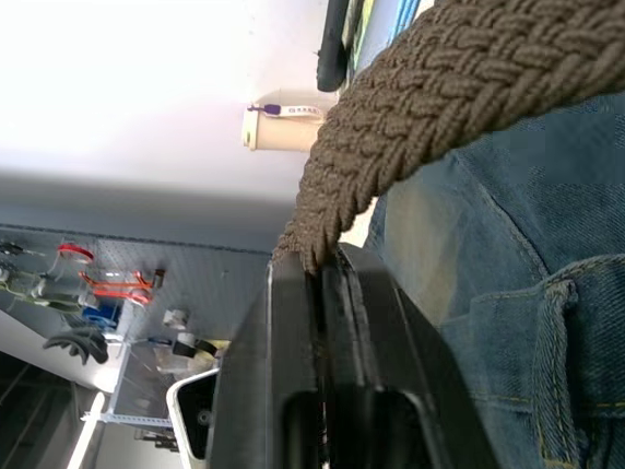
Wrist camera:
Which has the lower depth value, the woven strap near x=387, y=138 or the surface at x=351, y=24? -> woven strap near x=387, y=138
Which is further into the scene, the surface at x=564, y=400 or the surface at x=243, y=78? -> surface at x=243, y=78
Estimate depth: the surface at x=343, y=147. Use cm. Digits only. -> 8.0
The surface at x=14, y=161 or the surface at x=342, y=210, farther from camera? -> surface at x=14, y=161
